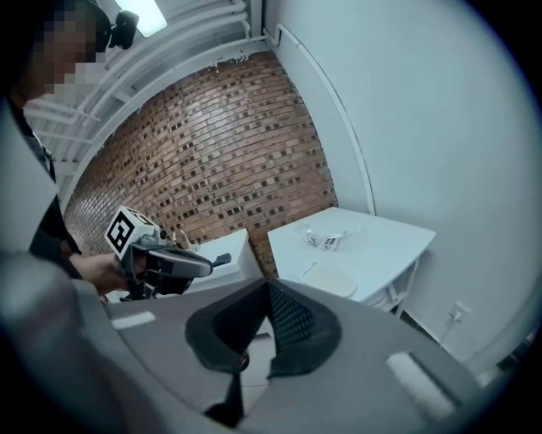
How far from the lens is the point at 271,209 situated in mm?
1062

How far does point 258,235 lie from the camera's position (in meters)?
1.096

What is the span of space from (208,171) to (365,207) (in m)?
1.203

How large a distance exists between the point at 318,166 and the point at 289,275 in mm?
922

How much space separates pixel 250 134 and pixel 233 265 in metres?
0.970

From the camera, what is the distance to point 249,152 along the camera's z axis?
0.961 m

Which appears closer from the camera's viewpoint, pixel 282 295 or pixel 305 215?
pixel 282 295

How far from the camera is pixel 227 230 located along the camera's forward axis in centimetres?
106.8

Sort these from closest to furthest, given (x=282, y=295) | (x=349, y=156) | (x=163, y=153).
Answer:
(x=282, y=295) → (x=349, y=156) → (x=163, y=153)

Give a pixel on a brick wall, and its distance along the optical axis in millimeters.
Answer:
[204,144], 917 millimeters

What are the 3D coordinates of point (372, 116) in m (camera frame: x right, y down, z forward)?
(0.497, -0.484, 0.429)

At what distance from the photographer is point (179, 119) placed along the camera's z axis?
0.846 m

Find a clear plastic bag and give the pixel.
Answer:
(327, 240)

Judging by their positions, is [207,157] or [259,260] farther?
[259,260]

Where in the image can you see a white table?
(399, 231)

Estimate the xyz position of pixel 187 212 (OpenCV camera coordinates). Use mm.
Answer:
(-722, -32, 1011)

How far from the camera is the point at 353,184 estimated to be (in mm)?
790

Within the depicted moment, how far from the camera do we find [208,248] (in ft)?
2.989

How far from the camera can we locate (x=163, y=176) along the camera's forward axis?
3.063ft

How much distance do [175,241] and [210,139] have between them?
0.968 m
